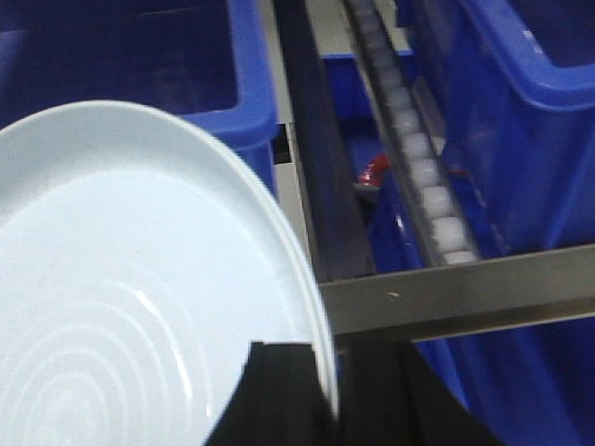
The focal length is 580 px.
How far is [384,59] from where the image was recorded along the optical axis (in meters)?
0.621

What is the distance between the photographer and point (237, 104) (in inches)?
11.63

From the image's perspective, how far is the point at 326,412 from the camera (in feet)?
0.319

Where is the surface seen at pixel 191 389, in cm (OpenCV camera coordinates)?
(-2.7, 4.2, 14.9)

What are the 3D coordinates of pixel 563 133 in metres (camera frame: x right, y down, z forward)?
(0.152, -0.051, 0.328)

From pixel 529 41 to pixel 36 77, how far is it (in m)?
0.524

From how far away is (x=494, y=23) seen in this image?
1.081 feet

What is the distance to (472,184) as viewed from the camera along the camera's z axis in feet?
1.559

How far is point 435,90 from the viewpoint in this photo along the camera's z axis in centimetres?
53.9

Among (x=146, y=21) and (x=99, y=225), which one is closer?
(x=99, y=225)

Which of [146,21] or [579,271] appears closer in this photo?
[579,271]

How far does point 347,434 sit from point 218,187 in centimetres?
8.0

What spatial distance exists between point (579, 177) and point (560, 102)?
0.079 meters

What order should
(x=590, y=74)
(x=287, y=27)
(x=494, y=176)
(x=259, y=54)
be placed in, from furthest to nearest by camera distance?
1. (x=287, y=27)
2. (x=494, y=176)
3. (x=259, y=54)
4. (x=590, y=74)

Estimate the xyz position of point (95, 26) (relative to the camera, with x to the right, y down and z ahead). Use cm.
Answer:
(-23.4, -22.8, 69.6)

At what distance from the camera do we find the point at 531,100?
29.6cm

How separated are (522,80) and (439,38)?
0.675 feet

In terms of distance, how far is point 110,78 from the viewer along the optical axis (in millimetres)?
627

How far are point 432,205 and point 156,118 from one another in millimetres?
367

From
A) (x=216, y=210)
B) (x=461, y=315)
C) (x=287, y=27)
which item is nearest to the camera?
(x=216, y=210)

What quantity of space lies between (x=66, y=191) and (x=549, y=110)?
0.236 m

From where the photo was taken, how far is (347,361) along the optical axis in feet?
0.343

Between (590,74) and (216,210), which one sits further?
(590,74)
